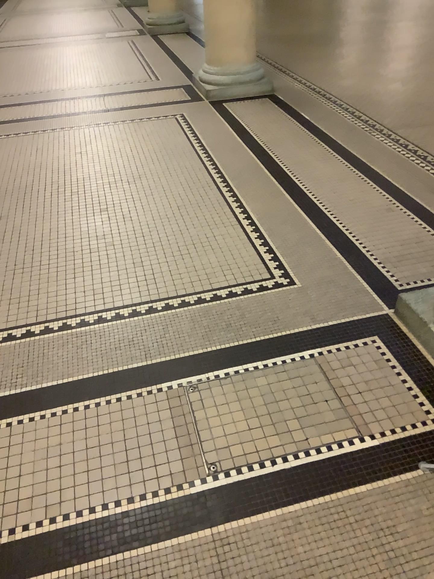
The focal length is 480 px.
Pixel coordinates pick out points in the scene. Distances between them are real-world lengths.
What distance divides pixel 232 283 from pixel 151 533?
128 centimetres

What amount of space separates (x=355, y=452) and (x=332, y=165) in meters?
2.44

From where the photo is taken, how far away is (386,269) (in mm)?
2432

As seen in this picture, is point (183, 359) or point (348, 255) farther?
point (348, 255)

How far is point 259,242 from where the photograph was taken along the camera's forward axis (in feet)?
8.85

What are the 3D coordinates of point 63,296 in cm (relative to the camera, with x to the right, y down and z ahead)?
(-76, 6, 239)

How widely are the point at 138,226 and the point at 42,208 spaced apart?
73cm

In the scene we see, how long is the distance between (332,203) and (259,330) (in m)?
1.29

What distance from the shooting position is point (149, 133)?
4238 mm

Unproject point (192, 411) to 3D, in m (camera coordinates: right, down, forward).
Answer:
(-0.09, 0.48, 1.78)

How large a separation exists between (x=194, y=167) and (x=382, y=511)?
8.98ft

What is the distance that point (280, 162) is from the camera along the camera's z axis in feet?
11.8

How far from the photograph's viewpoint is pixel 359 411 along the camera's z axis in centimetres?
174

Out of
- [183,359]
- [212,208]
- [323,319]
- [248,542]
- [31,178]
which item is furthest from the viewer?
[31,178]

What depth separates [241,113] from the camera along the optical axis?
4.61 metres

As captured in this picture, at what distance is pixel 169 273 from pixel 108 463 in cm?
112

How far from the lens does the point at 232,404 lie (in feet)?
5.90

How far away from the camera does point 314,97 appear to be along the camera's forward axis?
16.3 feet

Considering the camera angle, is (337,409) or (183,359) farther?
(183,359)

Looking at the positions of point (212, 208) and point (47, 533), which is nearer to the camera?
point (47, 533)

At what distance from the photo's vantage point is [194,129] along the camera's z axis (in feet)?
14.0

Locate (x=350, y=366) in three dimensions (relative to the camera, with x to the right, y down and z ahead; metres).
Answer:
(0.54, 0.33, 1.92)

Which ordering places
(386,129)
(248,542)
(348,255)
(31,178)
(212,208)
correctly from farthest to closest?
(386,129), (31,178), (212,208), (348,255), (248,542)
